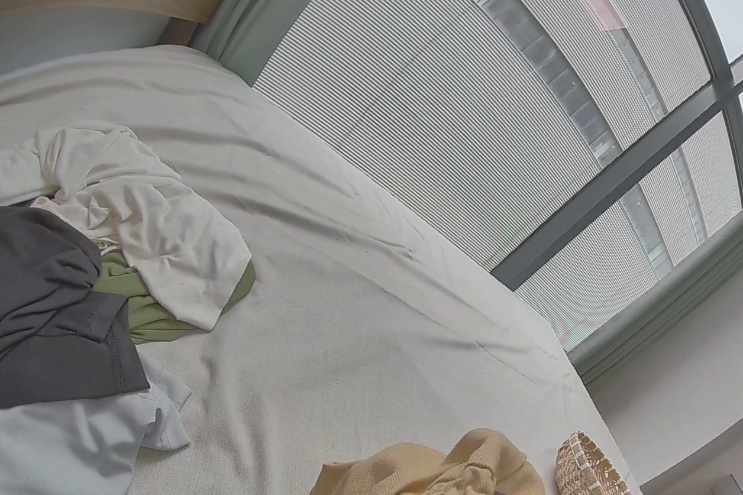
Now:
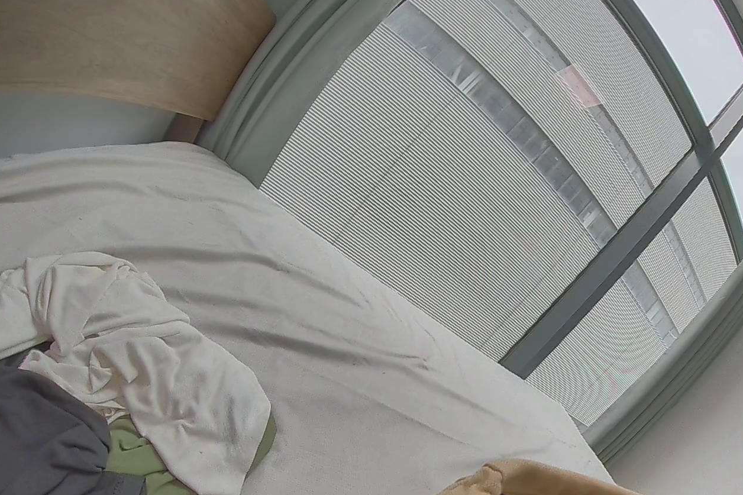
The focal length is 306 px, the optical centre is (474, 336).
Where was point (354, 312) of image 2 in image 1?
[342, 199]
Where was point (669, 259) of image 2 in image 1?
[673, 187]
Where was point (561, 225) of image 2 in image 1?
[566, 145]
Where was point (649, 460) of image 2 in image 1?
[629, 388]
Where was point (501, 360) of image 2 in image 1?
[491, 270]
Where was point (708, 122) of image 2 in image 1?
[731, 60]
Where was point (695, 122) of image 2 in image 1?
[717, 57]
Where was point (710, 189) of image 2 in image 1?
[724, 125]
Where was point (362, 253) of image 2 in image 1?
[355, 153]
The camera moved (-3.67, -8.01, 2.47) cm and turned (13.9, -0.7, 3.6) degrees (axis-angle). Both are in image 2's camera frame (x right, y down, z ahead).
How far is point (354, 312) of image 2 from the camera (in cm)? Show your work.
In image 1: (342, 199)
Lens distortion: too large to triangulate
Estimated depth ≈ 68.5 cm
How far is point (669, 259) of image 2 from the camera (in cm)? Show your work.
In image 1: (673, 187)
Lens distortion: too large to triangulate
Estimated depth ≈ 145.7 cm
